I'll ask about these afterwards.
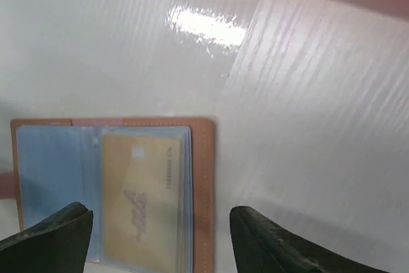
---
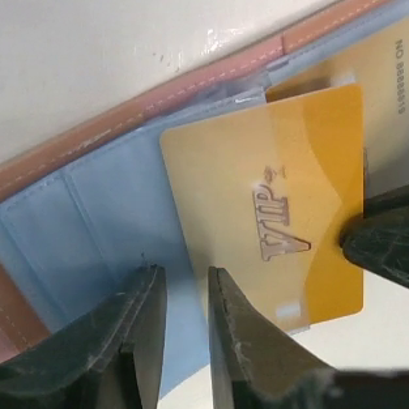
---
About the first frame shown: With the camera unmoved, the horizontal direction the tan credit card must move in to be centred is right.
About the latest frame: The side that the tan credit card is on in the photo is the right.
